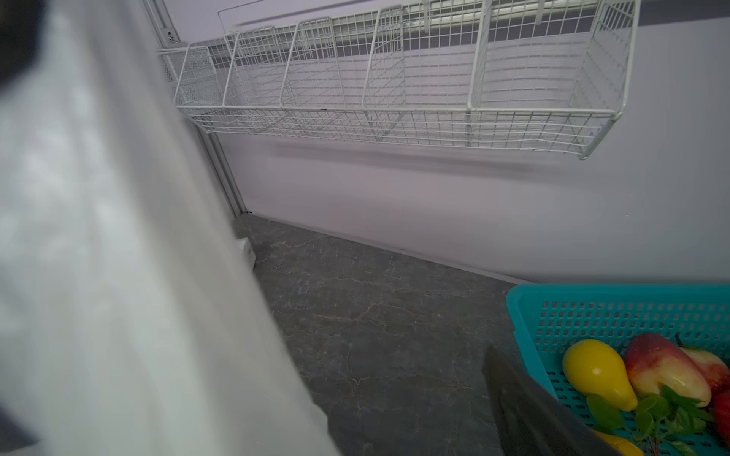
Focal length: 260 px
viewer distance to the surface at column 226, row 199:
73 centimetres
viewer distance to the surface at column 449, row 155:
44 centimetres
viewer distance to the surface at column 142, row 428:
8 centimetres
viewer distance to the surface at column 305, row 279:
52 centimetres
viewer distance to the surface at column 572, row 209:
39 centimetres
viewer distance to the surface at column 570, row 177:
37 centimetres
